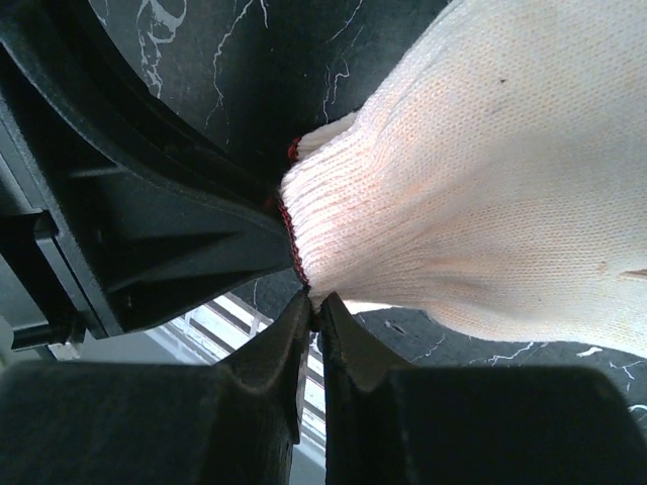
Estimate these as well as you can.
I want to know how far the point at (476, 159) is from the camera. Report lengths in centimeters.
11 cm
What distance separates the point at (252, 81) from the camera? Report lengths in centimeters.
16 cm
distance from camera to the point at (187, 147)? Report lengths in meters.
0.14 m
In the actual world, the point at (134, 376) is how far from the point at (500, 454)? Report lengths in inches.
1 in
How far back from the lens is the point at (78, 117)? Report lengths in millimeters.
89 mm
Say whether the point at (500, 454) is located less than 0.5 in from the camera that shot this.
no
